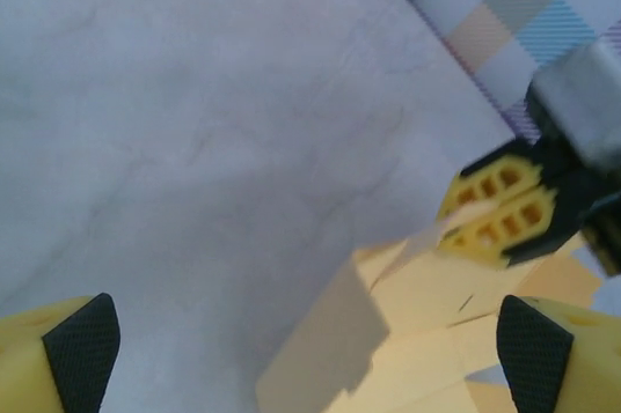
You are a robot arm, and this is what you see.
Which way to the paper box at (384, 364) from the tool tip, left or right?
Right
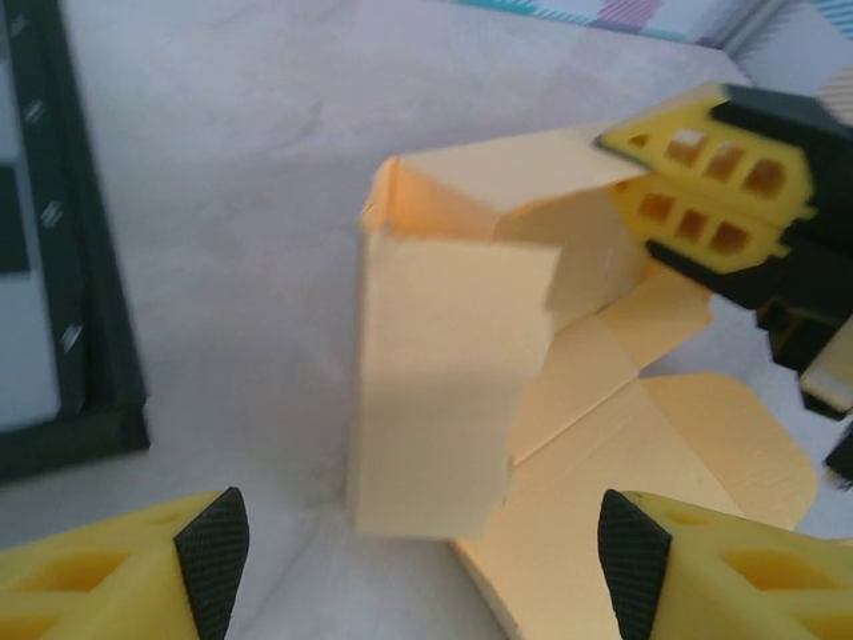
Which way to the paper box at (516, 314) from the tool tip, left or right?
Right
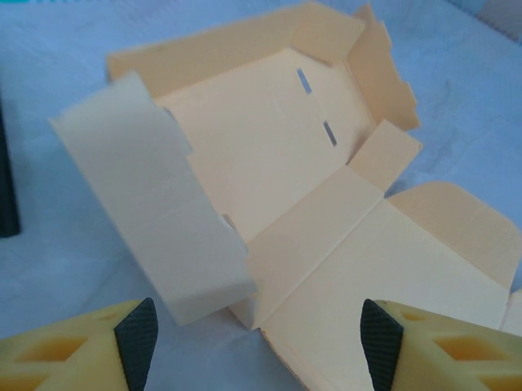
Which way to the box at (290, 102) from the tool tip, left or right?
Right
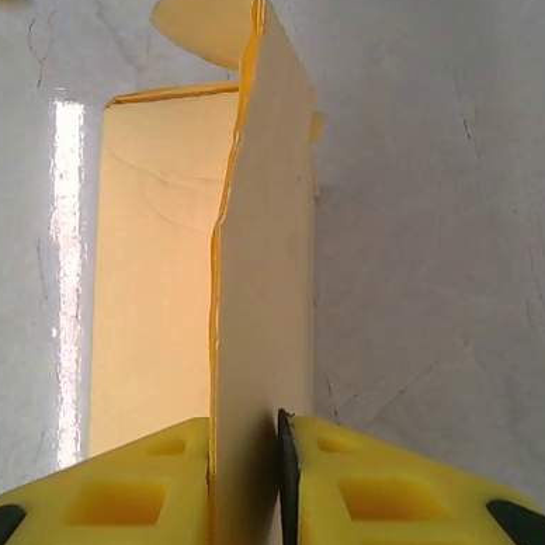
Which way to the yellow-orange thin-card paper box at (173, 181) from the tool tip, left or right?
Left
